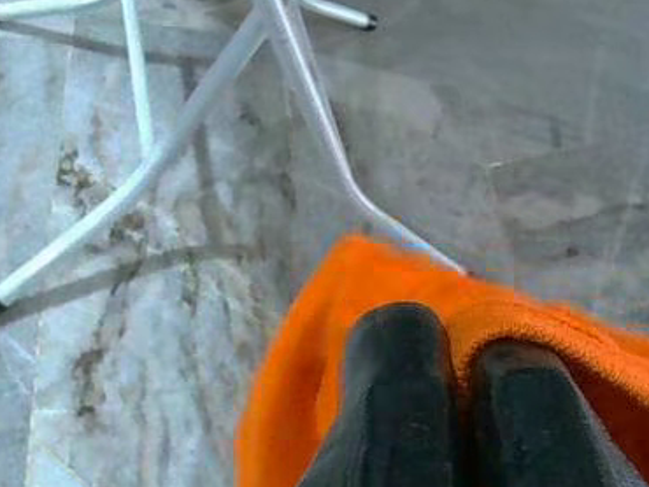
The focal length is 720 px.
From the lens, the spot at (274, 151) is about 104.5 centimeters away.
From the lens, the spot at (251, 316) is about 87.7 centimeters away.
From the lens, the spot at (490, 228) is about 103.1 centimeters away.
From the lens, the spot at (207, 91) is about 71.9 centimeters away.
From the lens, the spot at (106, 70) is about 107.6 centimeters away.
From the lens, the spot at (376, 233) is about 98.7 centimeters away.
